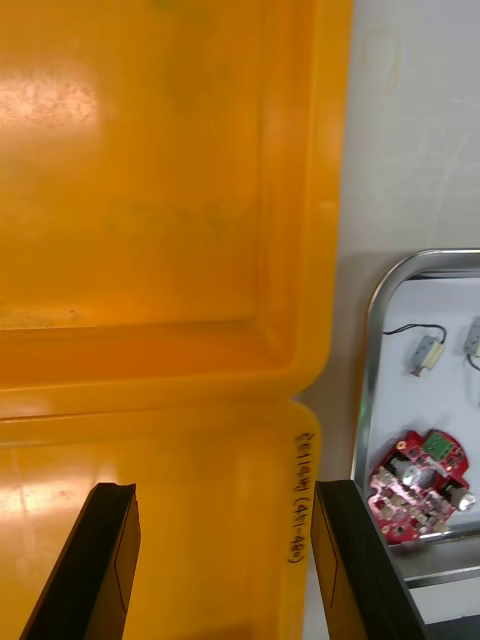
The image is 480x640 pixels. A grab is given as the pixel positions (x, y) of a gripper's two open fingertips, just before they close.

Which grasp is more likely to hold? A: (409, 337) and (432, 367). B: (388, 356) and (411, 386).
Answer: A

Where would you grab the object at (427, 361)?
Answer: [[407, 336], [436, 366]]

